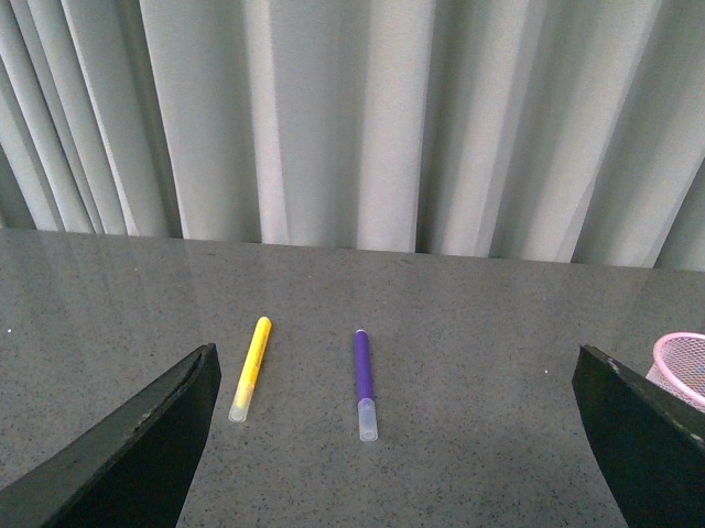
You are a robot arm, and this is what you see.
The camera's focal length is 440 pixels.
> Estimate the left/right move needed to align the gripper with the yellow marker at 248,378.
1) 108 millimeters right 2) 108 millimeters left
2
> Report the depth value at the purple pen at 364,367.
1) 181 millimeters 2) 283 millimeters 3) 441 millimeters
3
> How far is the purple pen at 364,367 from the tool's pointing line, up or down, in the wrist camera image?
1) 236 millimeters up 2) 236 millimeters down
2
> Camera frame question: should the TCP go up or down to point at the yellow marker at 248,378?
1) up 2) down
2
